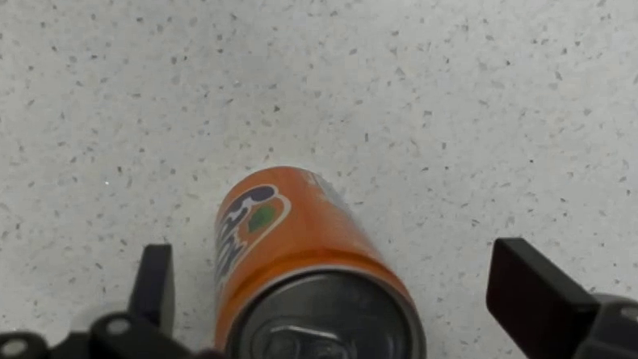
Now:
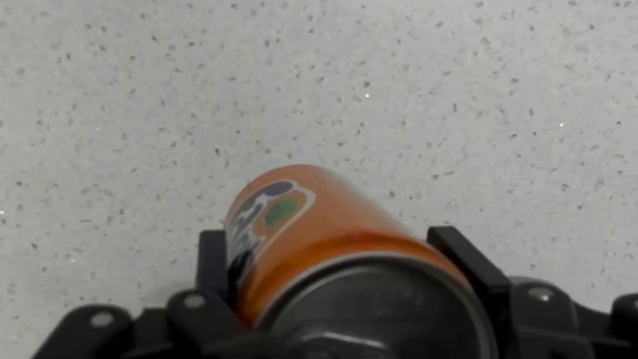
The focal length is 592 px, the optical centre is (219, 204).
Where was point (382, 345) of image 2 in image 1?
moved
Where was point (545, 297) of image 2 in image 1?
on the gripper
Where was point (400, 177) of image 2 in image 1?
hidden
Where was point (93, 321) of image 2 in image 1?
on the gripper
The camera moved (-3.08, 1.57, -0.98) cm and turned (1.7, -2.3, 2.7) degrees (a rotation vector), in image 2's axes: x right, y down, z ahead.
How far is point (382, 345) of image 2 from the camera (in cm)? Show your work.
In image 1: it moved, so can't triangulate
Depth by eye ≈ 12.7 cm
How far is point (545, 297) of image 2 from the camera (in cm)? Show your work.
In image 1: it moves with the camera, so can't triangulate
Depth by eye ≈ 12.4 cm
